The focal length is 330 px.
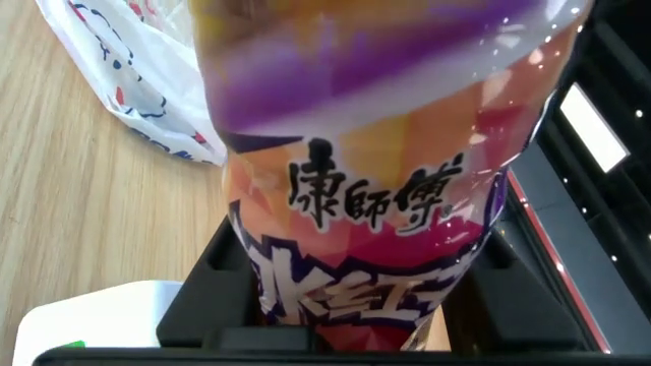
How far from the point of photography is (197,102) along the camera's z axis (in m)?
0.233

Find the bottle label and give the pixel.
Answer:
(355, 153)

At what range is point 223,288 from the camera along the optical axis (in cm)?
7.6

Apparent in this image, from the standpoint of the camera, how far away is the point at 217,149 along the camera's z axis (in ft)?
0.874
